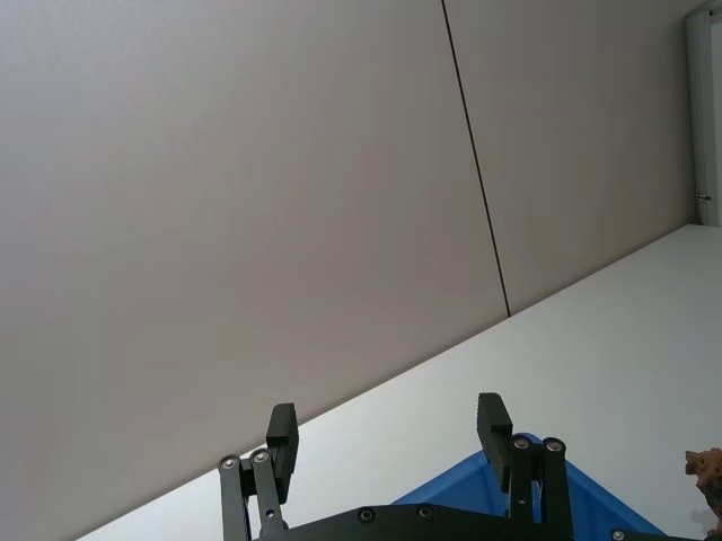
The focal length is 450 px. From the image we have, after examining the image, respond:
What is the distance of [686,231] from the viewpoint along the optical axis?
2.591ft

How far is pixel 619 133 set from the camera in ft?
2.330

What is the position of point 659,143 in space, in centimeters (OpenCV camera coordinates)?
(50.2, -20.4, 74.6)

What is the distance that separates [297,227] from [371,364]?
0.218m

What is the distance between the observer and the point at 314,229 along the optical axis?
0.547 m

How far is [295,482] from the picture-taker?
18.97 inches

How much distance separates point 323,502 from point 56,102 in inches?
18.64

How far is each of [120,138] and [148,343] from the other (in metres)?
0.222

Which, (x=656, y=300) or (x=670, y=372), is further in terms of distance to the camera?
(x=656, y=300)

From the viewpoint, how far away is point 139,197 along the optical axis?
46.7 centimetres

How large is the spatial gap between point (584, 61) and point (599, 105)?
7.2 centimetres

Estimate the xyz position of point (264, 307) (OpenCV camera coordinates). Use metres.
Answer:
(-0.119, 0.053, 0.540)

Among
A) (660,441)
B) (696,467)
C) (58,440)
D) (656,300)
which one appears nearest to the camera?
(696,467)

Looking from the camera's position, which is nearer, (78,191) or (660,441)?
(660,441)

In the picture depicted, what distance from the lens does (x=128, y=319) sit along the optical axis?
1.582ft

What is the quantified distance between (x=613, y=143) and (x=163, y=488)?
31.94 inches

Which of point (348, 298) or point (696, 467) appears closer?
point (696, 467)

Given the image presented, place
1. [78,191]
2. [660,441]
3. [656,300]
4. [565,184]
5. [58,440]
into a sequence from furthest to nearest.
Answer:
[565,184]
[656,300]
[58,440]
[78,191]
[660,441]

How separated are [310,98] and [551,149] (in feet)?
1.228

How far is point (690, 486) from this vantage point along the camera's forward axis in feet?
1.170

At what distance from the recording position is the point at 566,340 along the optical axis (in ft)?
1.931

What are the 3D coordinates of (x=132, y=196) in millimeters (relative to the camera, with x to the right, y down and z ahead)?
(-242, -71, 465)

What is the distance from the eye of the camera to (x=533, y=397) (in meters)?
0.507
